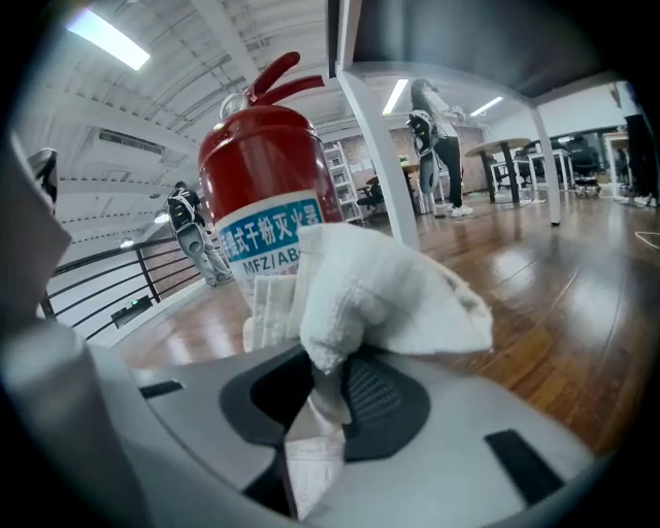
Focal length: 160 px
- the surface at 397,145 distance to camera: 363.6 cm
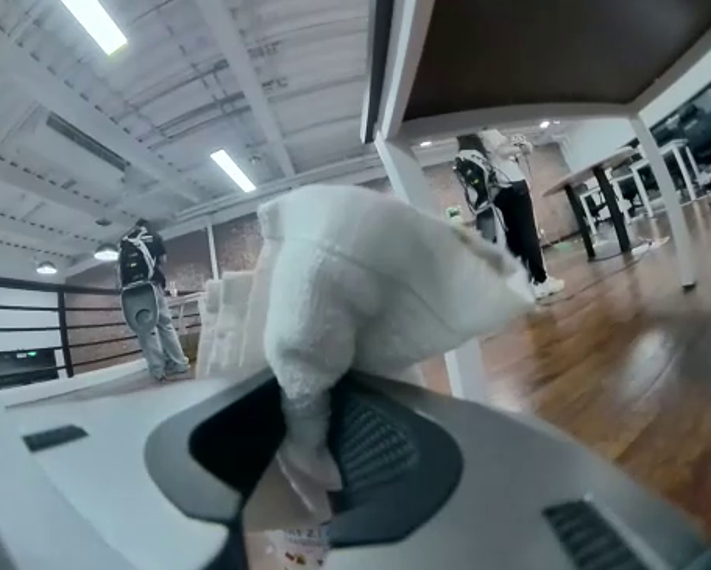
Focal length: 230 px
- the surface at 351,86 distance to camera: 254.1 cm
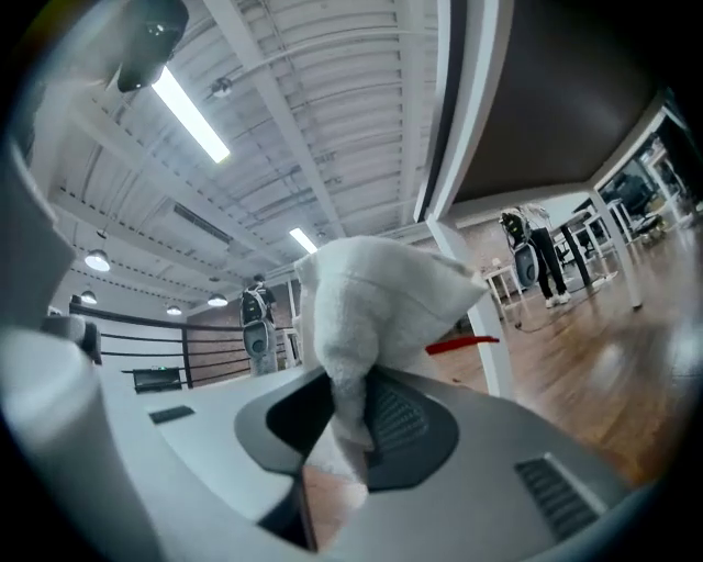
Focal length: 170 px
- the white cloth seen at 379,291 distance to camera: 8.1 cm
